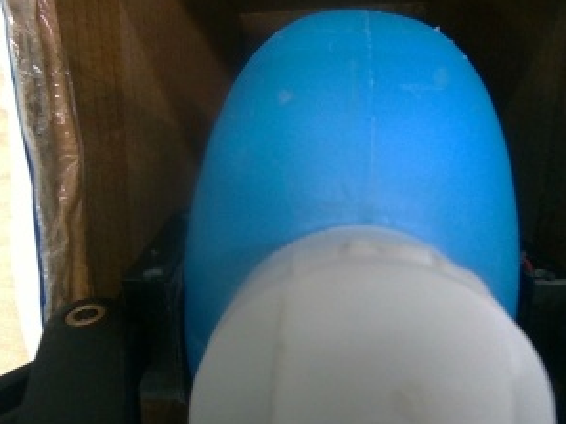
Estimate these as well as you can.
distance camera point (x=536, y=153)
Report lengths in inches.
3.7
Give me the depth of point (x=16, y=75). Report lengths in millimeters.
63
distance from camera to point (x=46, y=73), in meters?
0.065
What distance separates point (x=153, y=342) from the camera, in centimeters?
7.7
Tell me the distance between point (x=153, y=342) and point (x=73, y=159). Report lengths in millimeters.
36
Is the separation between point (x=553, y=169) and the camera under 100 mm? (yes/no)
yes
